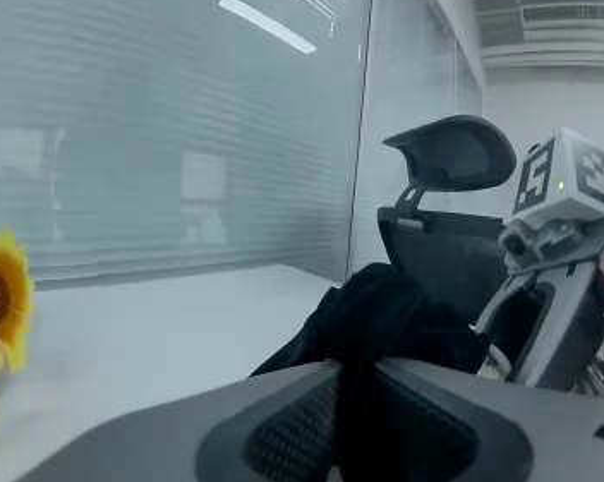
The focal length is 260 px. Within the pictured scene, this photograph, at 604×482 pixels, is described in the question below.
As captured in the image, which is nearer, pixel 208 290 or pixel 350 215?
pixel 208 290

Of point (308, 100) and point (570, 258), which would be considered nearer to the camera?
point (570, 258)

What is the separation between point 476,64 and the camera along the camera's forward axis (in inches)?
73.79

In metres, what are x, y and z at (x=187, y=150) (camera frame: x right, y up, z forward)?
(-0.235, 0.180, 0.500)

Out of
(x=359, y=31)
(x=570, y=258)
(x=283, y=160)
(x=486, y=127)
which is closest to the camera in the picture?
(x=570, y=258)

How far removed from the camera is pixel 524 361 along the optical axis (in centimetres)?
9.8

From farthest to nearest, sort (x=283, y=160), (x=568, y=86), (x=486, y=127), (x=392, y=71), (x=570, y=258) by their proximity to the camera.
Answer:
(x=568, y=86) > (x=392, y=71) > (x=283, y=160) > (x=486, y=127) > (x=570, y=258)

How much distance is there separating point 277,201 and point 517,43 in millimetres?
3093

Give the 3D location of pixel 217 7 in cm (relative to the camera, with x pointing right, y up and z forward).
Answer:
(-20.9, 50.4, 44.8)

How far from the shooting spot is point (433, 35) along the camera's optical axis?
3.895 feet

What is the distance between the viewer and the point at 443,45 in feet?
4.32

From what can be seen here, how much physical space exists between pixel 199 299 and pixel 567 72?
12.240 ft

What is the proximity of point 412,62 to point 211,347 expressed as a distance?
55.42 inches

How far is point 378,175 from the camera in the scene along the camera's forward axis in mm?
951

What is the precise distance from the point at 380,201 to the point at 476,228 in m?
0.59

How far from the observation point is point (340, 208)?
2.783 ft

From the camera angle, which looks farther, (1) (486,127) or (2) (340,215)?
(2) (340,215)

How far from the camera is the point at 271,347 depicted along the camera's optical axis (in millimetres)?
304

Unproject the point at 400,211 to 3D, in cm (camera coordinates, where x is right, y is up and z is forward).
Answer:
(22.7, 6.7, 56.6)

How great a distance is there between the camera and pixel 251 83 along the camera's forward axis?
55.4cm

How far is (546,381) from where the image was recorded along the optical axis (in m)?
0.09

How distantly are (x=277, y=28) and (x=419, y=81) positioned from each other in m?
0.91

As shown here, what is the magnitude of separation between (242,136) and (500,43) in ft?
10.38
